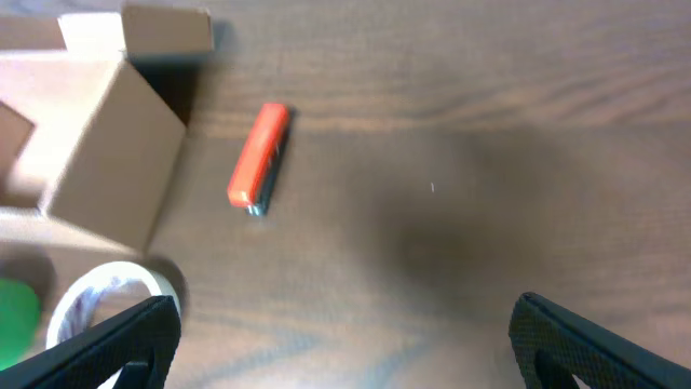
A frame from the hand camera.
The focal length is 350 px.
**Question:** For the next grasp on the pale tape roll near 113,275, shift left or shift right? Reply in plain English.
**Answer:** I'd say left.

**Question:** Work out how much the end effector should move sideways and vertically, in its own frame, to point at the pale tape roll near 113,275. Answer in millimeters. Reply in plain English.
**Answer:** The gripper should go 191 mm to the left and 111 mm down.

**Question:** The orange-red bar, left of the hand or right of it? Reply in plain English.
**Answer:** The answer is left.

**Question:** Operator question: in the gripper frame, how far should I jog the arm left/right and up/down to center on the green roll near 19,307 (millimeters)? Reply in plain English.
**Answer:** To center the green roll near 19,307 on the tool axis, the gripper moves 261 mm to the left and 129 mm down.

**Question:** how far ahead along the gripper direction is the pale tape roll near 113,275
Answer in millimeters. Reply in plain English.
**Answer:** 161 mm forward.

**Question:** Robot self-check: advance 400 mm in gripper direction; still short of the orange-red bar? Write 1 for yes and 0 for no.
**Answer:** 0

